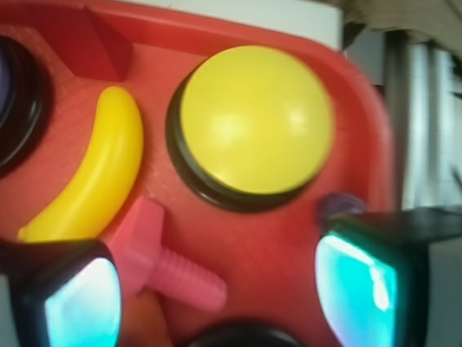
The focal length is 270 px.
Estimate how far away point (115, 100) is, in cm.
12.9
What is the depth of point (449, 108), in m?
0.149
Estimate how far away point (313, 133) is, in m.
0.119
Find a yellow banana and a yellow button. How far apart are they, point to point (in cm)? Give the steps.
Yellow banana: pixel (97, 177), depth ≈ 12.0 cm
Yellow button: pixel (255, 120), depth ≈ 11.6 cm
Offset across the image ≈ 7.5 cm
Depth offset = 12.0 - 11.6 = 0.4 cm
Distance = sqrt(offset across the image^2 + depth offset^2) = sqrt(7.5^2 + 0.4^2) = 7.5 cm
